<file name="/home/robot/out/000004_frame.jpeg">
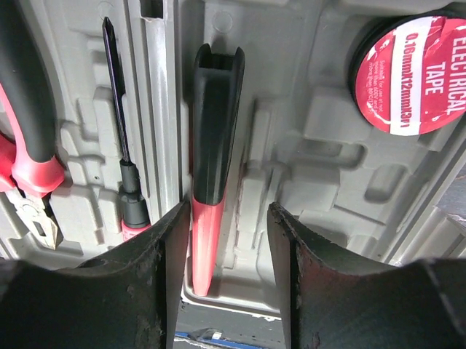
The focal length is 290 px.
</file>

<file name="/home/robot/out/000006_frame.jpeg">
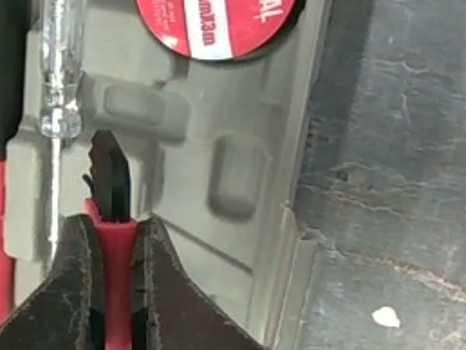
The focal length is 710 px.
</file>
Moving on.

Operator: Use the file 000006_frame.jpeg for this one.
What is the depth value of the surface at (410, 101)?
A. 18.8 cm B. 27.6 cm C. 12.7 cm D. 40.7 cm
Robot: A. 18.8 cm
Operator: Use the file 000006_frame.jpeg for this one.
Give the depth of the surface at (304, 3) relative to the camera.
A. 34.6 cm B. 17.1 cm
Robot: B. 17.1 cm
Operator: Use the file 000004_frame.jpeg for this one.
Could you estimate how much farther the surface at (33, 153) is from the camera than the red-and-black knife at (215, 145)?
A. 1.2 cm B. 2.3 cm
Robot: B. 2.3 cm
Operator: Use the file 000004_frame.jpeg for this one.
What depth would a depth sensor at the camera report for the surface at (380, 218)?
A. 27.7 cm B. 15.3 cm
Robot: B. 15.3 cm
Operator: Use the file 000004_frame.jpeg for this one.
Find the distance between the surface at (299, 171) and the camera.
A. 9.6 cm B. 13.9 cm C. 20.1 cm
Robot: B. 13.9 cm
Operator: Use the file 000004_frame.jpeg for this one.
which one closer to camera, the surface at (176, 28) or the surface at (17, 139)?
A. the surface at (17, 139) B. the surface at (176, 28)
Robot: B. the surface at (176, 28)
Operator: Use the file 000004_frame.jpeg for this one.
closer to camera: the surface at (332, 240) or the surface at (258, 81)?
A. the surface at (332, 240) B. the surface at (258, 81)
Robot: B. the surface at (258, 81)
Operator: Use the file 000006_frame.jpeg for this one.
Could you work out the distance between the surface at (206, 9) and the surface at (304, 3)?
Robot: 2.3 cm.
